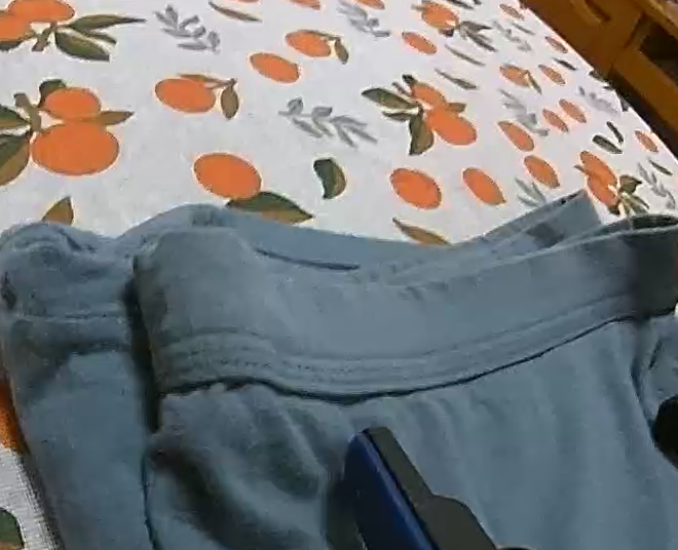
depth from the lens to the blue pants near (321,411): 124mm
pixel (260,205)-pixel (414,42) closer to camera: pixel (260,205)
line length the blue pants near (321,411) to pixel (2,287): 70mm
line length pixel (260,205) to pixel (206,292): 72mm
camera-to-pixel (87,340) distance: 114mm
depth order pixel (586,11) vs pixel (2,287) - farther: pixel (586,11)
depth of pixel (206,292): 118mm
